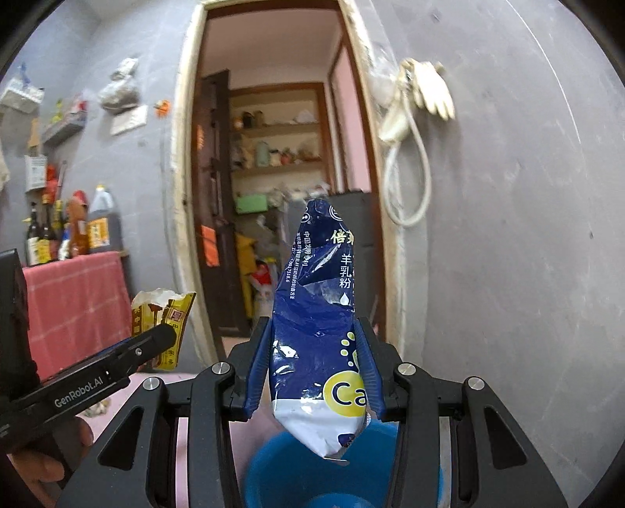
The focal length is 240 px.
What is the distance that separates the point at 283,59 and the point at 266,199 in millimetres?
1381

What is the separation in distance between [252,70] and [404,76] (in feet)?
6.11

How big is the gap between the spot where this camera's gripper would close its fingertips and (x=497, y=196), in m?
0.56

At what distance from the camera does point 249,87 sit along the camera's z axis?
172.6cm

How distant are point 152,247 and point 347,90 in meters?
1.58

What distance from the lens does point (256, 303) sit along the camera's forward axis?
168.9 cm

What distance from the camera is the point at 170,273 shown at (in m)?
0.72

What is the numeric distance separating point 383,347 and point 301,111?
7.670 ft

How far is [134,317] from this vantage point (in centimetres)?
15.6

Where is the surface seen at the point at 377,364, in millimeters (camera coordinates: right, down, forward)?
(25, 39, 82)

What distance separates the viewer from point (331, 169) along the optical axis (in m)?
1.91

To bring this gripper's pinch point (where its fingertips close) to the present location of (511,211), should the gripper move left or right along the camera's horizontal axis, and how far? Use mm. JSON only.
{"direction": "right", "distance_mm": 450}

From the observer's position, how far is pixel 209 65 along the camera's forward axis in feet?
4.89

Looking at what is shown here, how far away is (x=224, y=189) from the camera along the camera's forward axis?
1.48 metres

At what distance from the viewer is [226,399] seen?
67 mm

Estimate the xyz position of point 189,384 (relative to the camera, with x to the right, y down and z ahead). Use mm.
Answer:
(-45, 47, 73)

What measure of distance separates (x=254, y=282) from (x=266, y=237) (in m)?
0.34

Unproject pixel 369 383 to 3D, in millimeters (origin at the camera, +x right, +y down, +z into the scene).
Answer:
(24, 49, 84)

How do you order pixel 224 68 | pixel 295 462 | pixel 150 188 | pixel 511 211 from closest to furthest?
pixel 295 462, pixel 511 211, pixel 150 188, pixel 224 68

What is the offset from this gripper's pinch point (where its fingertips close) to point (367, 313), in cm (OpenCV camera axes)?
(30.3, 23.9, 108.9)

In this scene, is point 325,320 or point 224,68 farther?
point 224,68

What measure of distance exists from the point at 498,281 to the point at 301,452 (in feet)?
1.86

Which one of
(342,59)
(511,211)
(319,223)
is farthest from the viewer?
(342,59)

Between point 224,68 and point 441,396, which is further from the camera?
point 224,68

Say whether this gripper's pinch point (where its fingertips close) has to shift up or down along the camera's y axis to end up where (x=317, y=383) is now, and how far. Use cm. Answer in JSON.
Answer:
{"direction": "down", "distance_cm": 1.8}

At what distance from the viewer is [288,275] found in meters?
0.14

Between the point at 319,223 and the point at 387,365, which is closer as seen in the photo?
the point at 387,365
